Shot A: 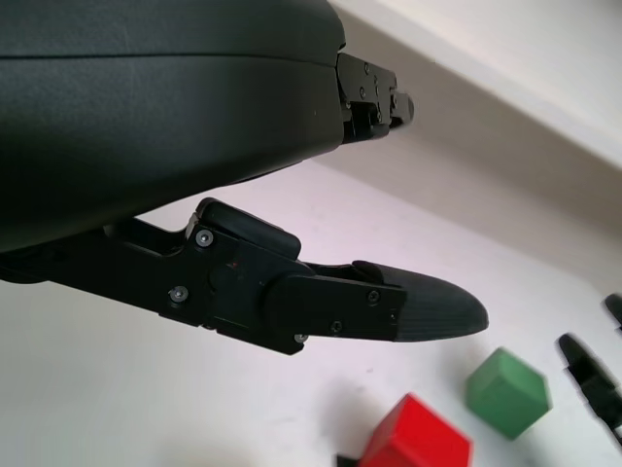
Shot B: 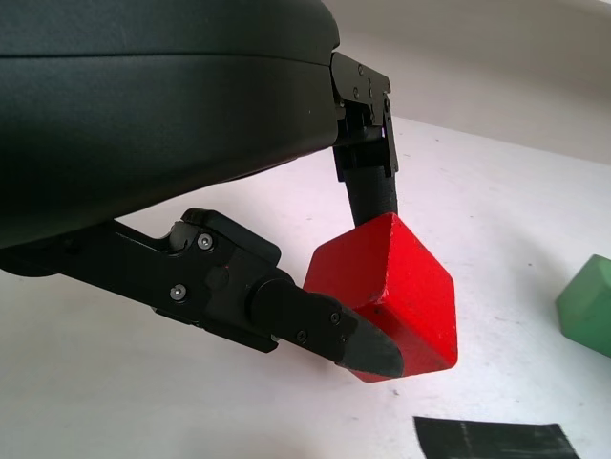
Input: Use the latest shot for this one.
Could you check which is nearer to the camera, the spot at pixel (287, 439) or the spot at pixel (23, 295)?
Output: That's the spot at pixel (287, 439).
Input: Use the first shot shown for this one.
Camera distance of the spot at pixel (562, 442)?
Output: 36.4 centimetres or so.
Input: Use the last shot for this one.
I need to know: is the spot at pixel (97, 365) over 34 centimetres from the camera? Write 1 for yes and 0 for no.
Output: 0
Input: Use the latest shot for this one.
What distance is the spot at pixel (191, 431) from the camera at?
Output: It's 15.6 centimetres away.
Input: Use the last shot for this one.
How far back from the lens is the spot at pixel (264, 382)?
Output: 18.1 centimetres.
